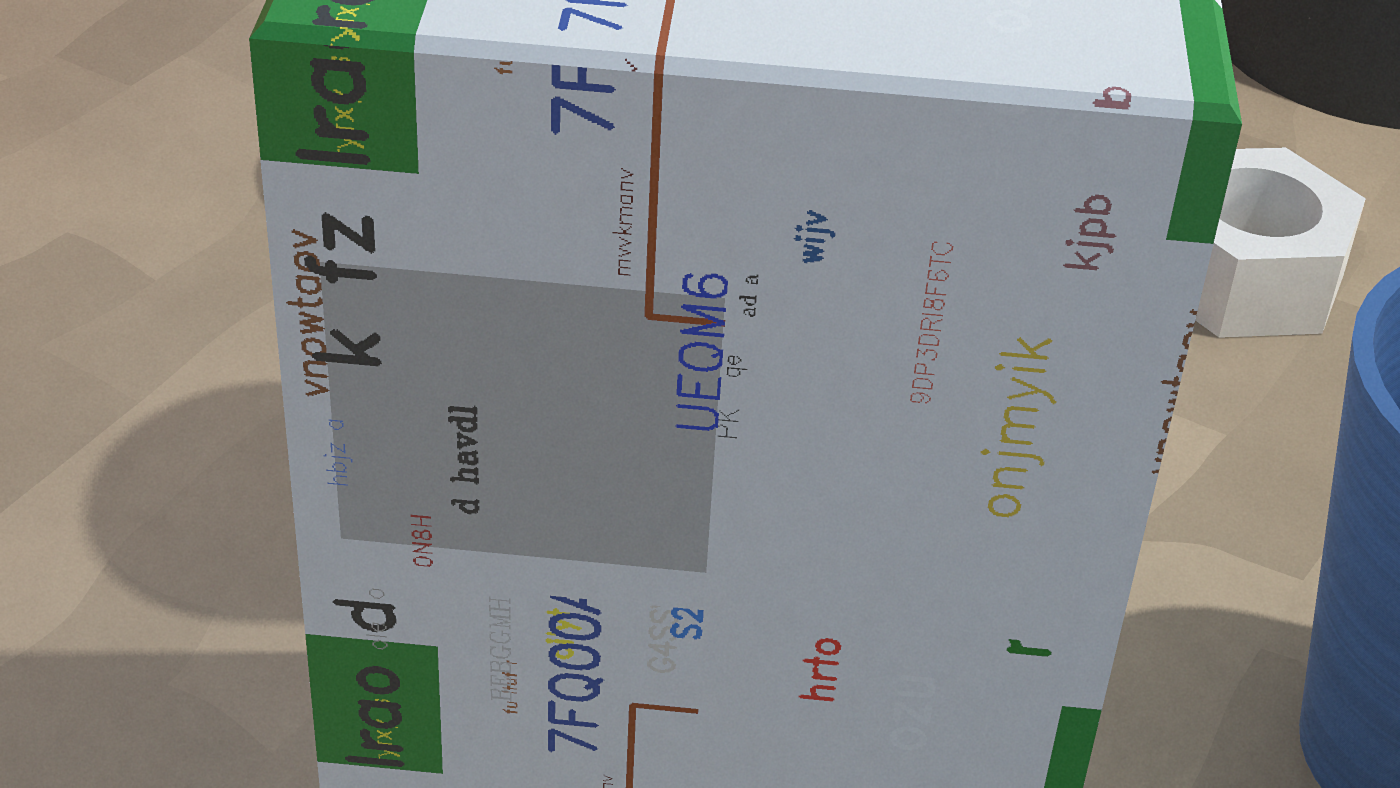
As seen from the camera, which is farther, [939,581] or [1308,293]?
[1308,293]

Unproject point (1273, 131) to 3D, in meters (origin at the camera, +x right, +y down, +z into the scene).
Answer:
(0.133, -0.061, 0.530)

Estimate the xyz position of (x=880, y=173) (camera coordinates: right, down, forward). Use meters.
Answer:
(0.011, -0.013, 0.139)

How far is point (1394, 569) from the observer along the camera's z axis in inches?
13.21

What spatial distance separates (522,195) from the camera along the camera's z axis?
14.3 cm

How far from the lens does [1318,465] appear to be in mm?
441

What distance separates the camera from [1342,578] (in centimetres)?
35.1

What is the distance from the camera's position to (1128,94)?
0.444 ft

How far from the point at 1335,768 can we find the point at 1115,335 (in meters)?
0.248

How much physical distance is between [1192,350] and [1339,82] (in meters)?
0.102

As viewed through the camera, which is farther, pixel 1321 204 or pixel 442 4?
pixel 1321 204

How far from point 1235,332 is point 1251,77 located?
0.103 m

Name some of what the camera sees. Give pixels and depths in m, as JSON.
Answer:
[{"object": "nut", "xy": [1278, 268], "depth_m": 0.459}]

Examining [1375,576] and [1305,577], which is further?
[1305,577]

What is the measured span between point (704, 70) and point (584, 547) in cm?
4.1

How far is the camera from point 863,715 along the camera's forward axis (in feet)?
0.561

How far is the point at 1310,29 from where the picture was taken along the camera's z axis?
0.528 meters

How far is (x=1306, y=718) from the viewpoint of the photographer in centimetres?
38.1
